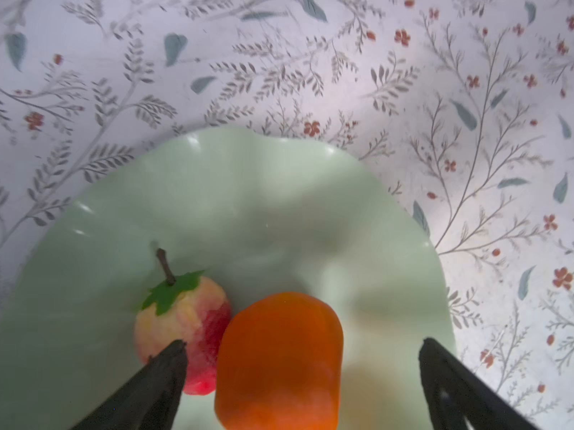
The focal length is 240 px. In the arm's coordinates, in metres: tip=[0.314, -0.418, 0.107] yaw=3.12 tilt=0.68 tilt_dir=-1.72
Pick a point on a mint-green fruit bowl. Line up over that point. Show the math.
Mint-green fruit bowl: pixel (272, 212)
Going straight down, the gripper lands at: (295, 338)
Offset right in the picture ≈ -0.013 m
Offset up in the picture ≈ 0.067 m
Picture right, in the arm's axes = (cos(yaw), sin(yaw)) = (cos(3.12), sin(3.12)) = (-1.000, 0.022)
Picture up, in the arm's axes = (-sin(yaw), cos(yaw)) = (-0.022, -1.000)
Move = offset right × picture right + offset up × picture up = -0.013 × (-1.000, 0.022) + 0.067 × (-0.022, -1.000) = (0.012, -0.067) m
Goal = tip + move = (0.314, -0.418) + (0.012, -0.067) = (0.326, -0.485) m
Distance to move = √(0.012² + (-0.067)²) = 0.068 m
Lined up before moving (within 0.02 m)? 0.068 ≥ 0.02, so no
